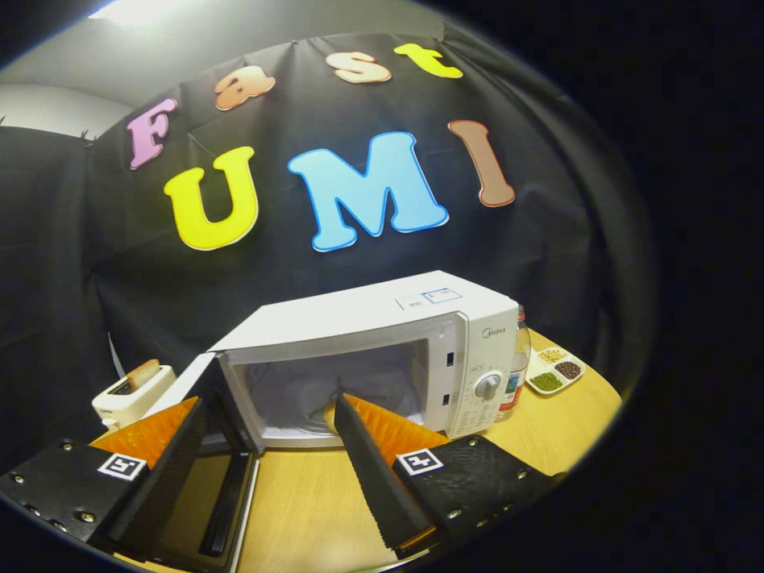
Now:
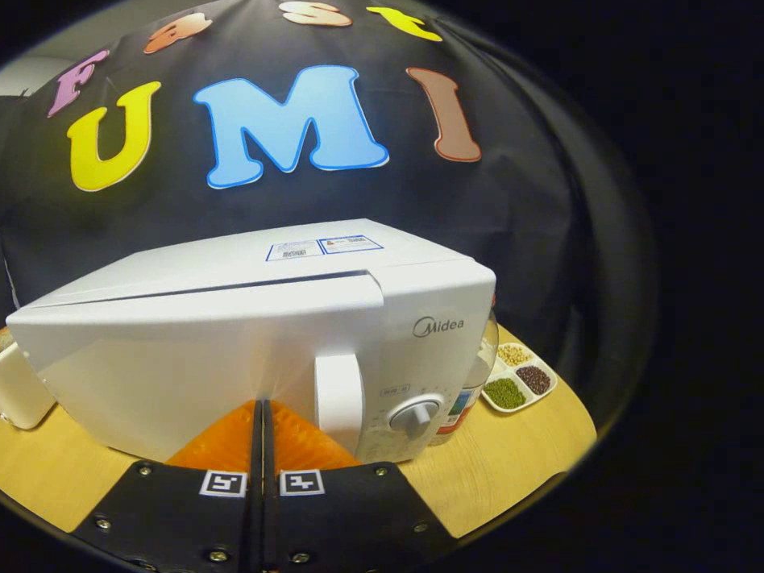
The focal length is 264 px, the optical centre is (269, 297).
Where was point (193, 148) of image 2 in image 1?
[294, 214]
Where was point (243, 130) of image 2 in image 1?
[337, 200]
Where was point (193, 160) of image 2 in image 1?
[295, 225]
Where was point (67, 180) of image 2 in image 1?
[173, 237]
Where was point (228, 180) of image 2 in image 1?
[330, 245]
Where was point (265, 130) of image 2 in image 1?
[354, 200]
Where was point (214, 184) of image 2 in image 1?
[319, 248]
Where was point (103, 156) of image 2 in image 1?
[212, 218]
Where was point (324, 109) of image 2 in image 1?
[396, 178]
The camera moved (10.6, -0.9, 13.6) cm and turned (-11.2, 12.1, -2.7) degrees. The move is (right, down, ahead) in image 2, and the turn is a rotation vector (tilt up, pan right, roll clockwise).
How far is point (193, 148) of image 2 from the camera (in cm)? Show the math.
In image 1: (294, 214)
Lens distortion: too large to triangulate
Estimated depth ≈ 42.9 cm
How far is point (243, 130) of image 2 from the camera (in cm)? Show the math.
In image 1: (337, 200)
Lens distortion: too large to triangulate
Estimated depth ≈ 40.4 cm
